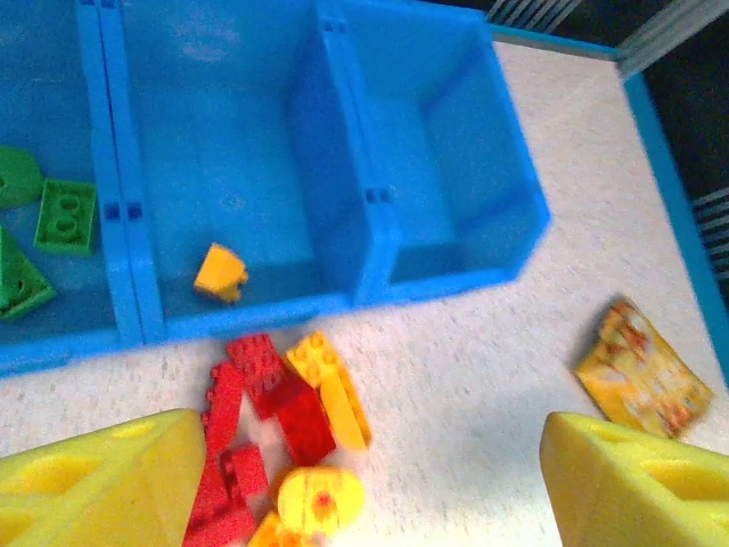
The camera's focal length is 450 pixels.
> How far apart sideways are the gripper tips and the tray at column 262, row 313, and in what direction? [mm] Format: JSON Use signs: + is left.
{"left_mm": 74}
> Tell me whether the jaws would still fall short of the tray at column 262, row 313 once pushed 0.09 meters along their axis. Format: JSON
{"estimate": true}
